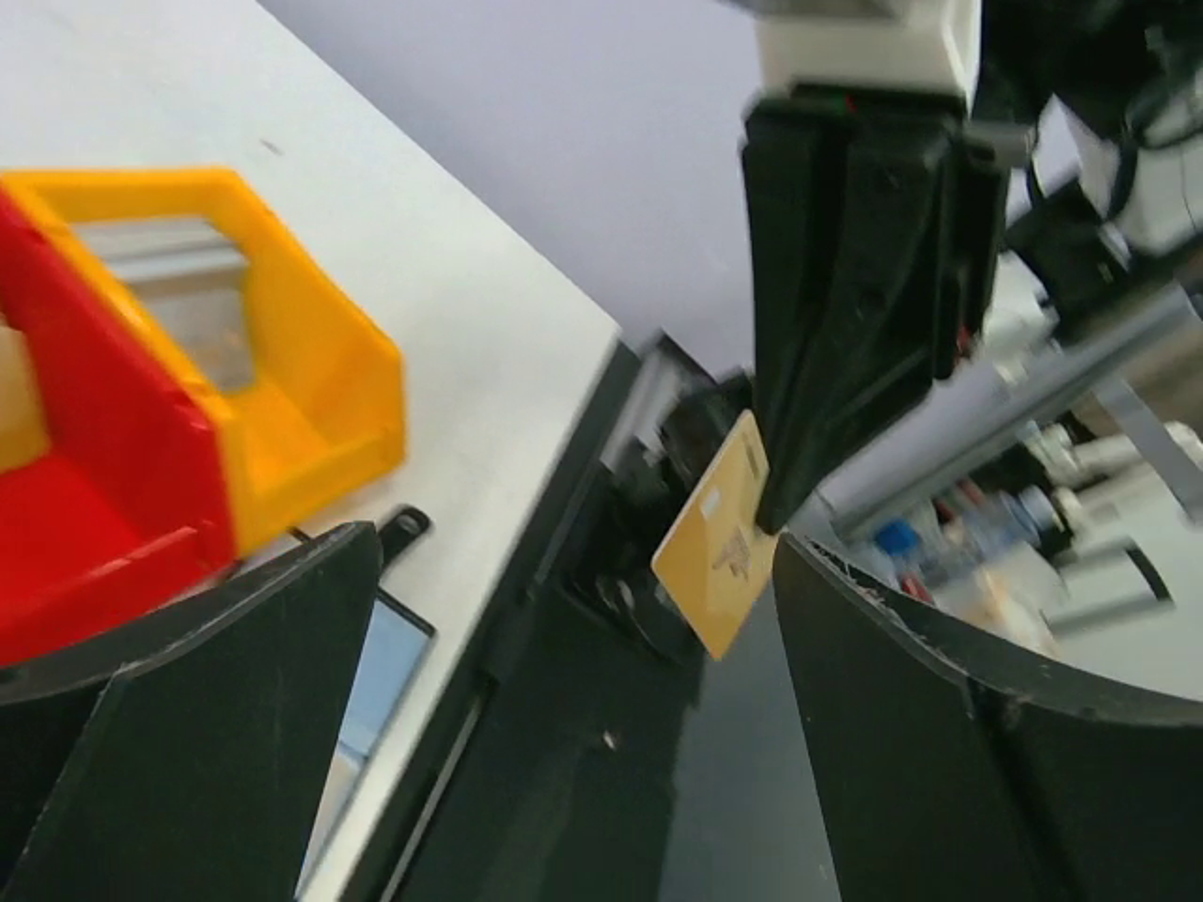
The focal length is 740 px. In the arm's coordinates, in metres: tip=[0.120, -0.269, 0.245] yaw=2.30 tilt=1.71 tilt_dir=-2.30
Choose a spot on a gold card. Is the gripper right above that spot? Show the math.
Gold card: pixel (711, 562)
Where the gripper would land: (188, 873)
Offset right in the picture ≈ 0.068 m
Offset up in the picture ≈ 0.049 m
Picture right, in the arm's axes = (cos(yaw), sin(yaw)) = (cos(2.30), sin(2.30)) = (-0.666, 0.746)
Picture up, in the arm's axes = (-sin(yaw), cos(yaw)) = (-0.746, -0.666)
Move = offset right * picture right + offset up * picture up = 0.068 * (-0.666, 0.746) + 0.049 * (-0.746, -0.666) = (-0.082, 0.018) m
Target = tip + move = (0.120, -0.269) + (-0.082, 0.018) = (0.038, -0.251) m
Distance to move = sqrt((-0.082)^2 + 0.018^2) = 0.084 m
Lined up (within 0.02 m)? 0.084 >= 0.02, so no
